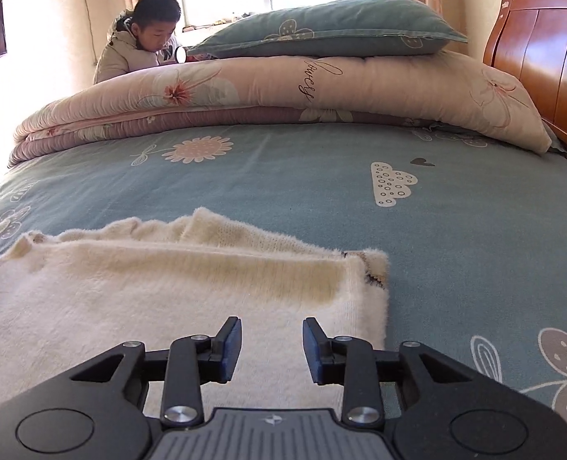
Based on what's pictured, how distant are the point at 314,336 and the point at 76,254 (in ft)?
0.967

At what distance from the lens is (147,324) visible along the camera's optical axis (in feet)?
0.683

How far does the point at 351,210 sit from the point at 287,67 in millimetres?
433

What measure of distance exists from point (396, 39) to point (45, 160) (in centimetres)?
111.1

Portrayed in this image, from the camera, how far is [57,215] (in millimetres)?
438

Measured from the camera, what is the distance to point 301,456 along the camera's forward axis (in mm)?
42

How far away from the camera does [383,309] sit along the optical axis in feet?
0.699

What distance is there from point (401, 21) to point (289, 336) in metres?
0.696

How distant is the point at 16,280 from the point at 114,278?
6.76 inches

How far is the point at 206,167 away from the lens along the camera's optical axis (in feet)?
1.715

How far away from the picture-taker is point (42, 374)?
0.521 feet

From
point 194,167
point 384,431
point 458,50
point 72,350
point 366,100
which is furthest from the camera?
point 458,50

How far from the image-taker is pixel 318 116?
0.681m

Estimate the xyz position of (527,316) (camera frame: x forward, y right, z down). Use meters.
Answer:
(0.210, 0.227, 0.074)

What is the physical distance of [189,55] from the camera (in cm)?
78.6

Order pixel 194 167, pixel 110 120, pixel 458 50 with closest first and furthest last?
pixel 194 167, pixel 110 120, pixel 458 50

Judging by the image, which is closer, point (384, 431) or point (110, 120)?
point (384, 431)

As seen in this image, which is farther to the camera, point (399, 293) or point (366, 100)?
point (366, 100)

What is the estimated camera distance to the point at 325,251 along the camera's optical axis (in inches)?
10.50

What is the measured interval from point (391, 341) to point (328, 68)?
0.584 m

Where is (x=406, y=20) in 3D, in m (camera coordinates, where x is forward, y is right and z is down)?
(0.536, 0.276, -0.474)

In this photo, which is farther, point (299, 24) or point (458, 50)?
point (458, 50)

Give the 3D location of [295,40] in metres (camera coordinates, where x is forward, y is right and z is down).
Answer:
(0.659, 0.033, -0.468)
